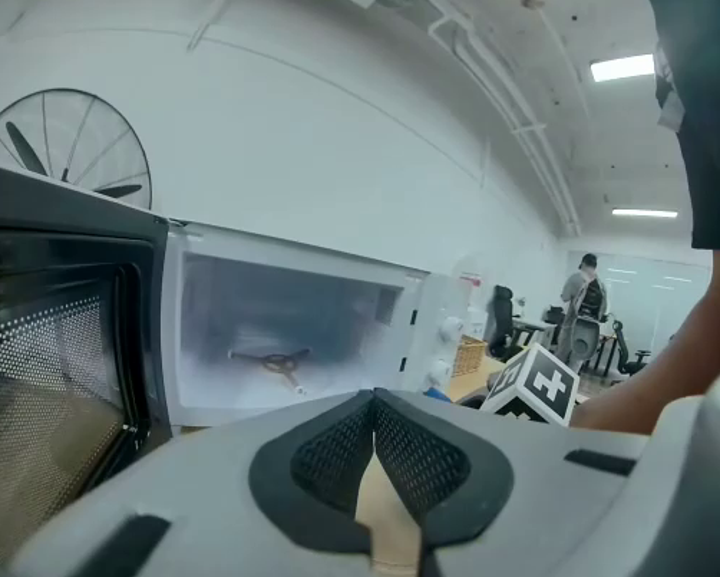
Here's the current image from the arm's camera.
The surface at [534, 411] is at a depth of 13.2 centimetres.
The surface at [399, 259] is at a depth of 147.7 centimetres.
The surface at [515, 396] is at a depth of 14.7 centimetres.
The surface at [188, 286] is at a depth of 32.0 centimetres.
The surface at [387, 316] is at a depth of 34.0 centimetres.
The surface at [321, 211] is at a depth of 115.7 centimetres.
